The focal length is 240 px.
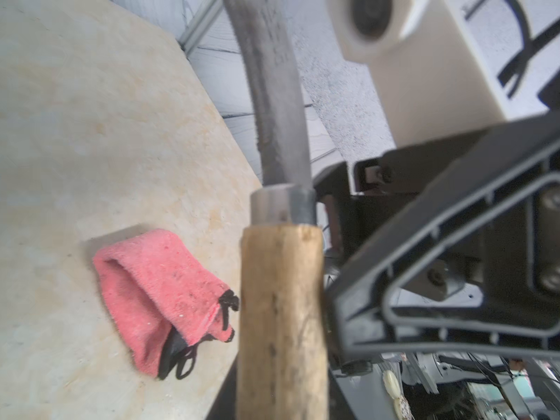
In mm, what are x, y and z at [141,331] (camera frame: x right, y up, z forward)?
(-145, -119, 234)

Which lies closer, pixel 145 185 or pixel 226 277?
pixel 145 185

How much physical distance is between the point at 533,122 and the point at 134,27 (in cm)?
64.5

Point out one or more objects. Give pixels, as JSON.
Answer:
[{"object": "raised grey-bladed small sickle", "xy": [279, 309]}]

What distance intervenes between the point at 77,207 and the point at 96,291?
0.089m

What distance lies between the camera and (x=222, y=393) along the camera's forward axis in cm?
6.5

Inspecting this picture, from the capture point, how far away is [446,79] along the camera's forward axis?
95 millimetres

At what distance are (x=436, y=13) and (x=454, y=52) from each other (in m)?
0.014

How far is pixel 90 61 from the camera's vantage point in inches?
13.93

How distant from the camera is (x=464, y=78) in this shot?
0.092m

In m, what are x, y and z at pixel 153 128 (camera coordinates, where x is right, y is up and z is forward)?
(-0.217, 0.130, 0.402)

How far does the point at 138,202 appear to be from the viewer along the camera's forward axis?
12.31 inches

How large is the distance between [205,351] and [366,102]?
0.597 m

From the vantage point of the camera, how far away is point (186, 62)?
1.993 feet

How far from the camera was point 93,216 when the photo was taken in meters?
0.258

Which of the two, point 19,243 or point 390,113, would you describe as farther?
point 19,243

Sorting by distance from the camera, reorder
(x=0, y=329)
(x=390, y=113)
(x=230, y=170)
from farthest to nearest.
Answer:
(x=230, y=170) > (x=0, y=329) > (x=390, y=113)

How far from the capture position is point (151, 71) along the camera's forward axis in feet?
1.536
